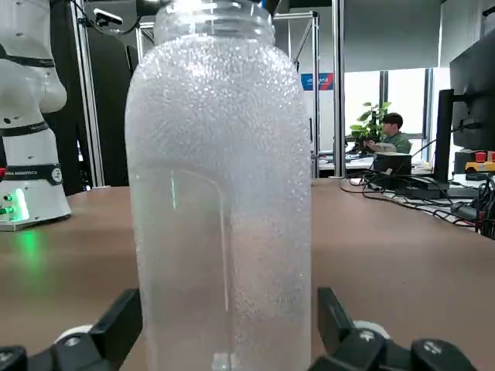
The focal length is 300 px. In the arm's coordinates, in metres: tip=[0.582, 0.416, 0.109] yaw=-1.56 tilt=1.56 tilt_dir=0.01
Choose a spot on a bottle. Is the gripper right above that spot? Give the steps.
Bottle: at (220, 193)
Where the gripper would land: below the image
Error right in the image: about 0.000 m
Error up in the image: about -0.031 m, ignoring height (the point only appears above the landing spot because of the viewpoint)
Image right, in the arm's axes = (cos(yaw), sin(yaw)) = (cos(-1.56), sin(-1.56)) = (0.011, -1.000)
Image up, in the arm's axes = (-sin(yaw), cos(yaw)) = (1.000, 0.011)
Move = error right * image right + error up * image up = 0.000 * (0.011, -1.000) + (-0.031) * (1.000, 0.011) = (-0.031, 0.000) m
Target = tip + move = (0.582, 0.416) + (-0.031, 0.000) = (0.551, 0.416) m
Length of the move = sqrt((-0.031)^2 + 0.000^2) = 0.031 m
Lined up (within 0.02 m)? 0.031 >= 0.02, so no
